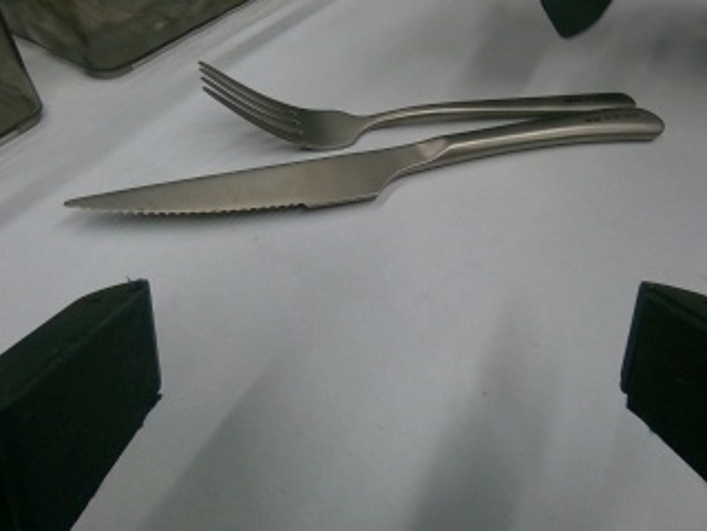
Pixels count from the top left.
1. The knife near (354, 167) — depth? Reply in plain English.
Its depth is about 17.2 cm.
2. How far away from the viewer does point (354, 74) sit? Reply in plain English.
About 21.6 cm from the camera.
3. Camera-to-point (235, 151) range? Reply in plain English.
The camera is 17.6 cm from point (235, 151).
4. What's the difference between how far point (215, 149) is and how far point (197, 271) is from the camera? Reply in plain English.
Point (215, 149) sits 3.3 cm further back.
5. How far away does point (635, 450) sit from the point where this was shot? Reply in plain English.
12.5 cm from the camera.
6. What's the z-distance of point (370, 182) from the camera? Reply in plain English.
I'd estimate 16.9 cm.
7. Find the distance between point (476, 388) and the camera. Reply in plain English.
Close to 13.0 cm.
